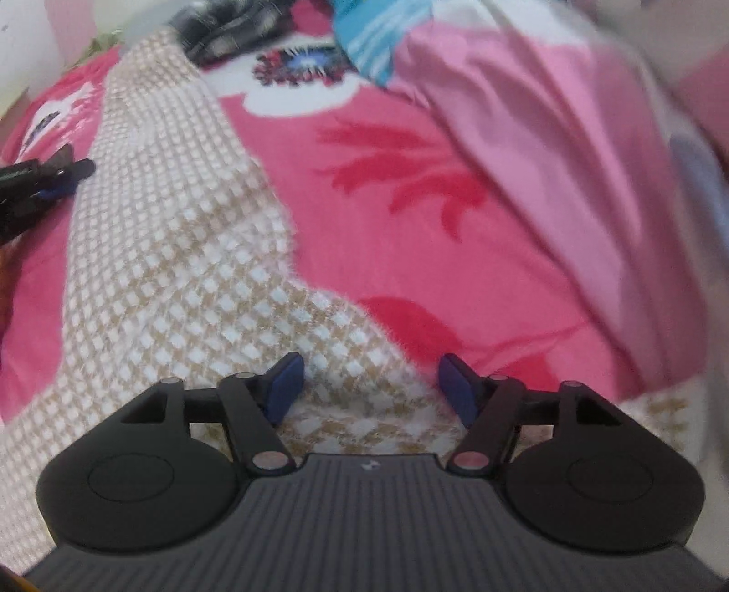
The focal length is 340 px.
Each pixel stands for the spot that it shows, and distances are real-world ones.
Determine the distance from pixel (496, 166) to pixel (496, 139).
Roughly 18 millimeters in a straight line.
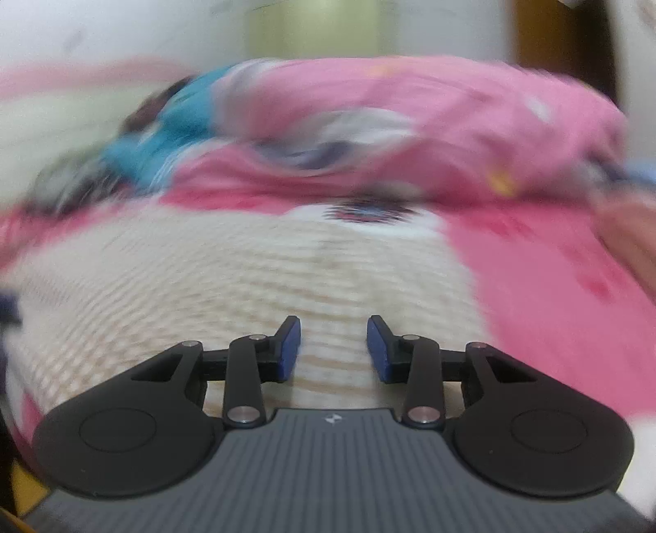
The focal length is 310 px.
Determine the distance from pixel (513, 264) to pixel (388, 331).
Roughly 279 millimeters in a straight line.
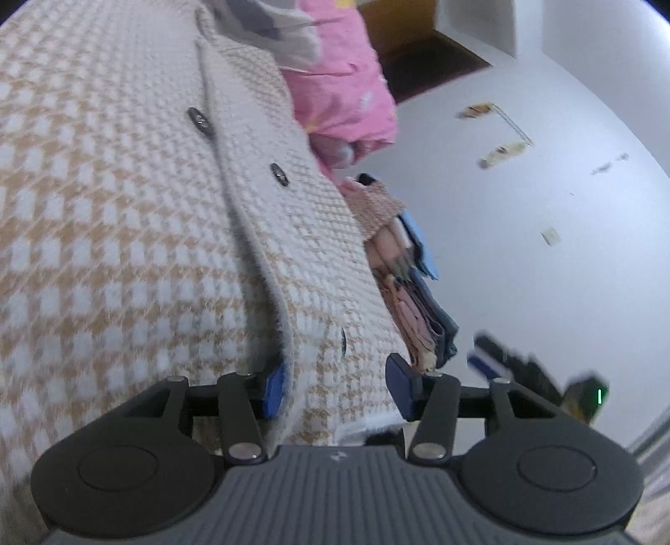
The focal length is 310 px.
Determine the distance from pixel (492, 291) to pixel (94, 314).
Roughly 1692 millimeters in a straight line.
